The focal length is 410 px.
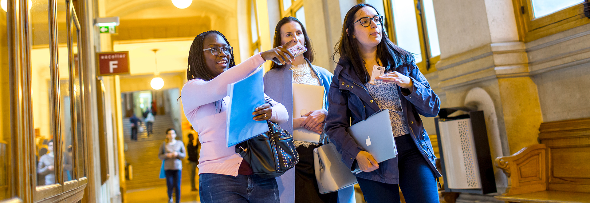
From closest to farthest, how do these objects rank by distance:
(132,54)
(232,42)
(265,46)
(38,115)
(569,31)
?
(38,115), (569,31), (265,46), (232,42), (132,54)

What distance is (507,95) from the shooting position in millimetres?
3615

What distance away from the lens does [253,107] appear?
5.97 ft

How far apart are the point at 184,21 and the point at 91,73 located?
13.8 meters

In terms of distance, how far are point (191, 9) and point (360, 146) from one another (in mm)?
16444

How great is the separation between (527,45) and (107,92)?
955 cm

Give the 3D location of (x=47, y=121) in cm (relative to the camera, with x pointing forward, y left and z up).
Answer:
(209, 125, -10)

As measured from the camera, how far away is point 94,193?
472 centimetres

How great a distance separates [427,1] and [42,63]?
445cm

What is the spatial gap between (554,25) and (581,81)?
1.74 ft

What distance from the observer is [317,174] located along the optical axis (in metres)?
2.43

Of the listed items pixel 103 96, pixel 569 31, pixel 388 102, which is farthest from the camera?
pixel 103 96

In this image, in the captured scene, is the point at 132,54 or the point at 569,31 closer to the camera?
the point at 569,31

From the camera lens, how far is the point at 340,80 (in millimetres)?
2350

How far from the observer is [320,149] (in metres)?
2.45

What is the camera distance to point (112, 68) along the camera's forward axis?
7324 millimetres

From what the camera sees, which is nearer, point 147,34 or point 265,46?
point 265,46

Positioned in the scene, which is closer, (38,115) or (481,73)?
(38,115)

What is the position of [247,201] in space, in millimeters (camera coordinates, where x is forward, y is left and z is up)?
(1850, 215, -451)

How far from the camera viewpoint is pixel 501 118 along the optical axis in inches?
143

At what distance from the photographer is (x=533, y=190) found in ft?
10.9

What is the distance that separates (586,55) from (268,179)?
8.86 ft

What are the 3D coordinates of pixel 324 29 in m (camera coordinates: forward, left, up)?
(7.12, -0.50, 1.25)
